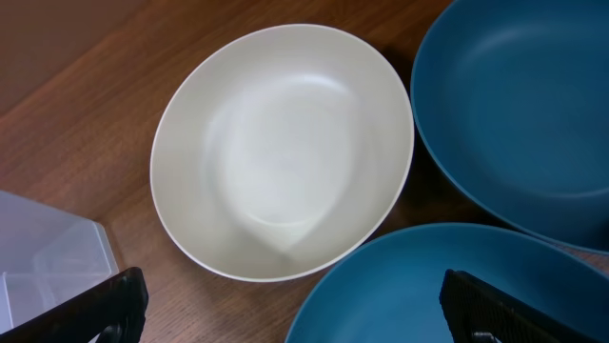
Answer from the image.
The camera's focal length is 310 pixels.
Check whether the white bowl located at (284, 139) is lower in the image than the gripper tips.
no
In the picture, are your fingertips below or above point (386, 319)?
above
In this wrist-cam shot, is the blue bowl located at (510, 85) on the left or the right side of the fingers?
right
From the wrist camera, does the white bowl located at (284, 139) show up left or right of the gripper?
left
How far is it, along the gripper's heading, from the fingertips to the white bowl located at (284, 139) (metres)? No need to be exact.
0.19 m
